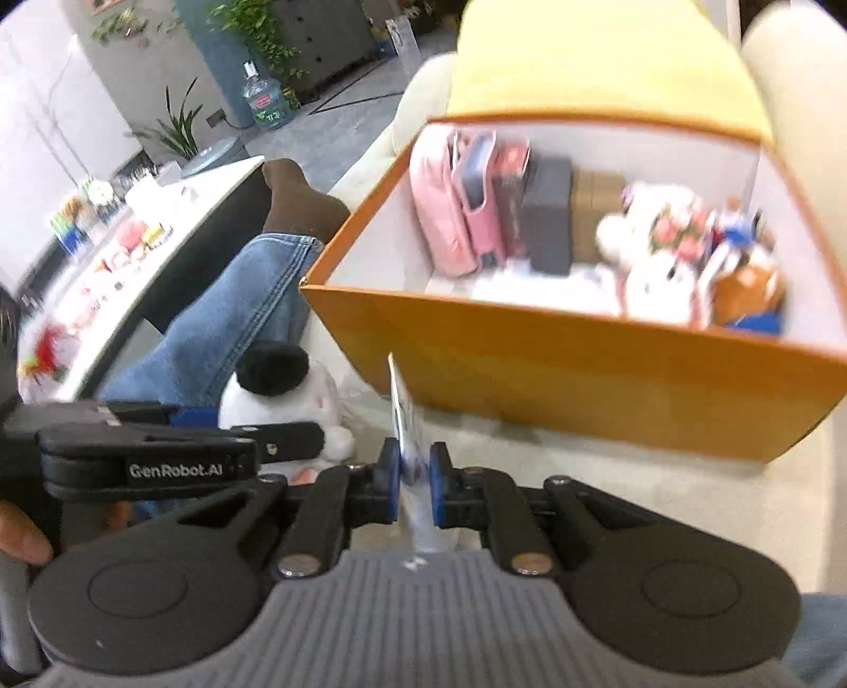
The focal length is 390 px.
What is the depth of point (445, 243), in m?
0.297
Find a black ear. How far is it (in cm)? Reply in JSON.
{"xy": [269, 369], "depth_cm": 19.7}
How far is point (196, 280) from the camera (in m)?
0.664
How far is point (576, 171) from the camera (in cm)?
28.3
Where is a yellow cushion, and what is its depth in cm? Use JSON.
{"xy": [648, 58], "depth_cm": 30.0}
